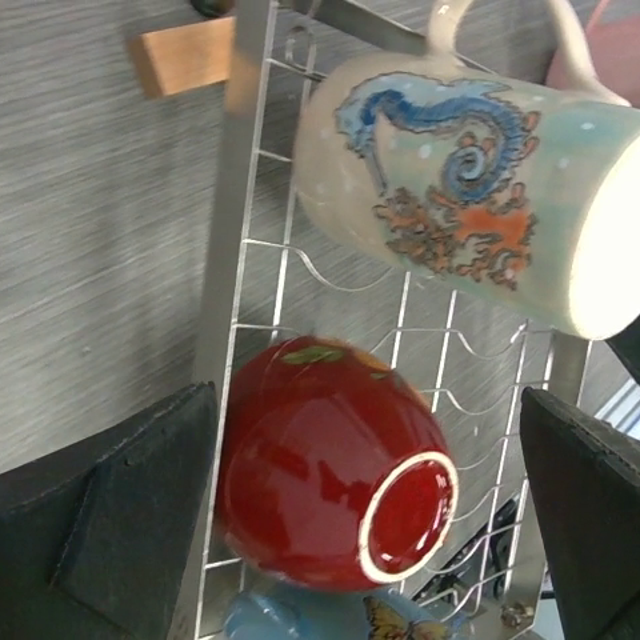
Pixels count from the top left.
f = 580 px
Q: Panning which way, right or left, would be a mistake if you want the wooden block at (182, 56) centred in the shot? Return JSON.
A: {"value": "right"}
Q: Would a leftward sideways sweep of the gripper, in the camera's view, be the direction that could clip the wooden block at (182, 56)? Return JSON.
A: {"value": "yes"}
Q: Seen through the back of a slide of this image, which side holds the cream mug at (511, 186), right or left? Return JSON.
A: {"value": "left"}
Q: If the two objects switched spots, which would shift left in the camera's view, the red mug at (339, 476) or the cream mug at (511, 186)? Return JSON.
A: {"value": "the cream mug"}
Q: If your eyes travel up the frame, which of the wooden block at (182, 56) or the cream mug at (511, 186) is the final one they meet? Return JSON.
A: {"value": "the wooden block"}
